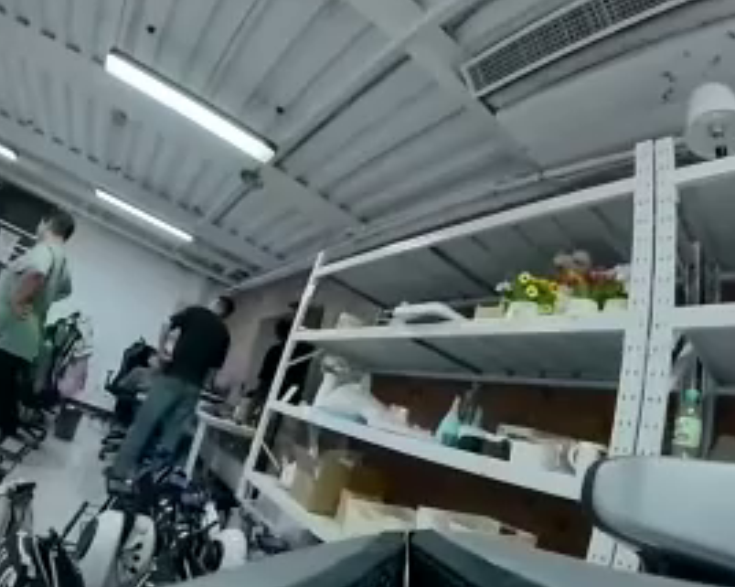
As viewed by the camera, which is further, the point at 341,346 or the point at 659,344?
the point at 341,346

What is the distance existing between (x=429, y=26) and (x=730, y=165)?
1.44 metres

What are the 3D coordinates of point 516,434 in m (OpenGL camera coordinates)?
(0.487, -0.459, -1.251)

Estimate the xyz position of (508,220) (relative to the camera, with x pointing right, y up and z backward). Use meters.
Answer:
(0.499, 0.265, -1.424)

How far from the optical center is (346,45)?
2.15m

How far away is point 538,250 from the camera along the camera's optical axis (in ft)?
5.20

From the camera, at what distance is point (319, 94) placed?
2575 mm

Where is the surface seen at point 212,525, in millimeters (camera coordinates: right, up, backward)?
(-743, -1073, -1724)

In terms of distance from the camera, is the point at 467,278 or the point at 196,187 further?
the point at 196,187

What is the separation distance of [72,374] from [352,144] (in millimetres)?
2966

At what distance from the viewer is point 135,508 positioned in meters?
1.45

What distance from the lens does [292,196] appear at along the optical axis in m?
3.79

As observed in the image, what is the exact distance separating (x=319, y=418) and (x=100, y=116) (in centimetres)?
363.1

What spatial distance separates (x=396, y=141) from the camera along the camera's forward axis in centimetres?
280.0

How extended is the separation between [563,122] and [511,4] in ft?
1.95

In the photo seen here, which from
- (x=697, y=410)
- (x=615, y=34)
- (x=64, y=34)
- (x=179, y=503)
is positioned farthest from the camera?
(x=64, y=34)

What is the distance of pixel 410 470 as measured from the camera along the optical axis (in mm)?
2005

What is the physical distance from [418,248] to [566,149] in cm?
94.7

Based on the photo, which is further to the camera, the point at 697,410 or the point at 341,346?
the point at 341,346

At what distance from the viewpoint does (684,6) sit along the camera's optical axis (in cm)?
114.0

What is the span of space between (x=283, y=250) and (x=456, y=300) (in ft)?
11.84

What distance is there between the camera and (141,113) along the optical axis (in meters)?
3.23

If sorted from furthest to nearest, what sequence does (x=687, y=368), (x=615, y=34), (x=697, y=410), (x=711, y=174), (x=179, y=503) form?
(x=179, y=503), (x=615, y=34), (x=687, y=368), (x=711, y=174), (x=697, y=410)
